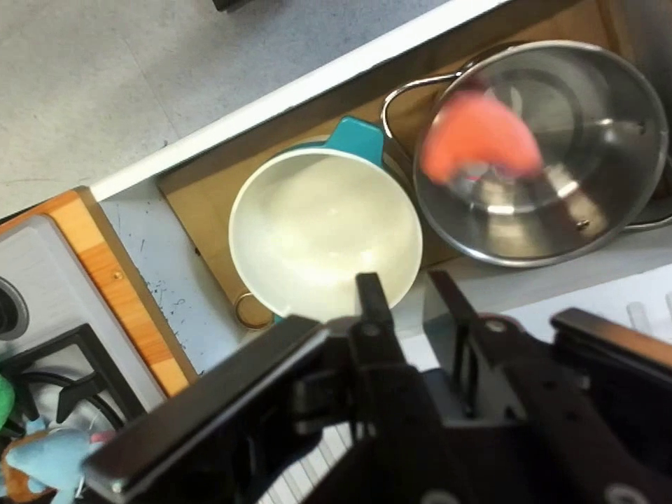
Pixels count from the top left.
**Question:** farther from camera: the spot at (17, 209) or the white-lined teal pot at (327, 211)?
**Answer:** The spot at (17, 209).

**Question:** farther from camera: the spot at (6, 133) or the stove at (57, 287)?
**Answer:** The spot at (6, 133).

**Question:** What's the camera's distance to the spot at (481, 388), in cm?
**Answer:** 12.1 centimeters.

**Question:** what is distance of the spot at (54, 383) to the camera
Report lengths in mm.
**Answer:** 349 millimeters.

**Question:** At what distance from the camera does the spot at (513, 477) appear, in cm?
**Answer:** 8.4 centimeters.

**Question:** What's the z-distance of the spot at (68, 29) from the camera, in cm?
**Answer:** 89.0 centimeters.

